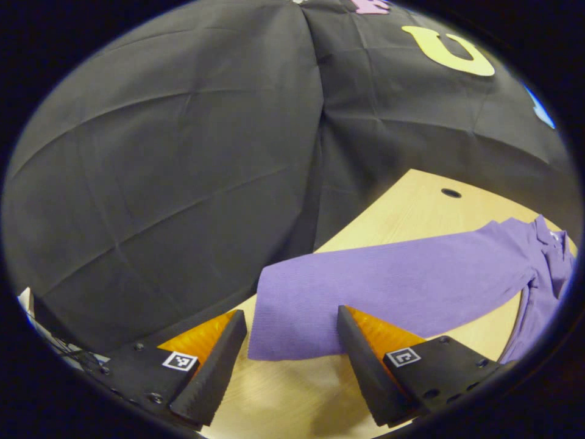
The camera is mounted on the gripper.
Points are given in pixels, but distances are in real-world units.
Based on this photo, what's the distance between pixel (x=252, y=226) and pixel (x=375, y=175)?
54.9 centimetres.
For this photo, is pixel (x=375, y=175) or pixel (x=214, y=172) closer to the camera?
Pixel (x=214, y=172).
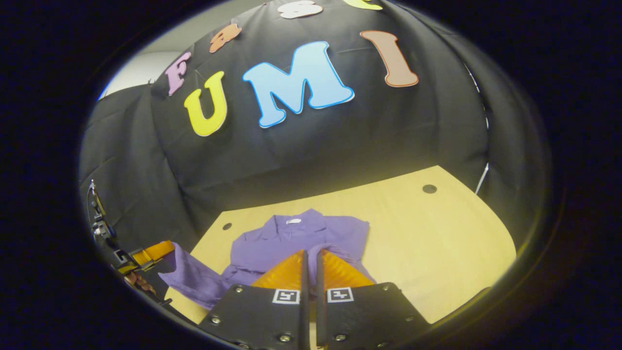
Based on this photo, what's the distance between pixel (x=345, y=225) and pixel (x=389, y=102)?
48.3 centimetres.
For this photo, is pixel (x=389, y=102) or pixel (x=201, y=114) closer to the camera?
Pixel (x=389, y=102).
